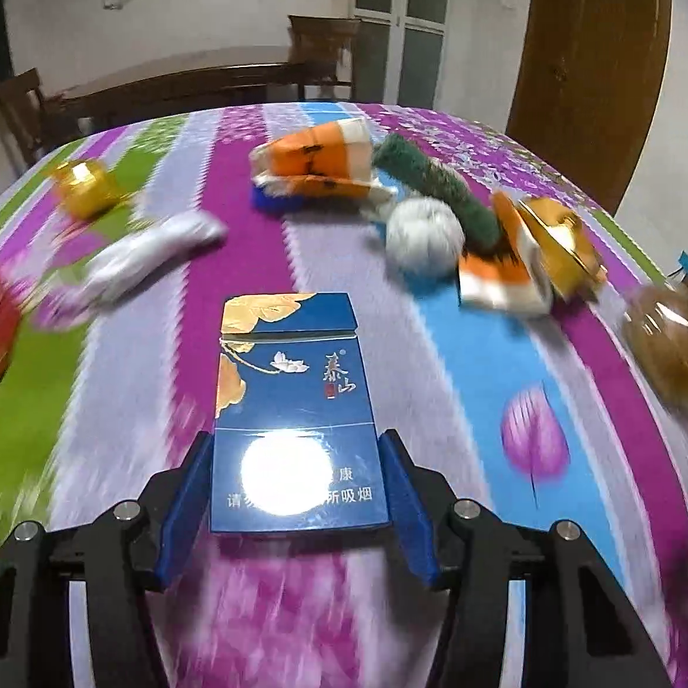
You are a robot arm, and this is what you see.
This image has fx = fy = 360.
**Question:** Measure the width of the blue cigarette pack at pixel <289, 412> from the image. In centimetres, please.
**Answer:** 5.2 centimetres

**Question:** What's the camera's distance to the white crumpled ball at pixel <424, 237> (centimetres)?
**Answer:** 16.7 centimetres

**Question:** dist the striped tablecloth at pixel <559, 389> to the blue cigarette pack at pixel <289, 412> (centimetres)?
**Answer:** 13.2 centimetres

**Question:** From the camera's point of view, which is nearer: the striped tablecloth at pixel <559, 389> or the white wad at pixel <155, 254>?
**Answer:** the striped tablecloth

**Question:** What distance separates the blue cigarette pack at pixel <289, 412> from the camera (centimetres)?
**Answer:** 11.8 centimetres

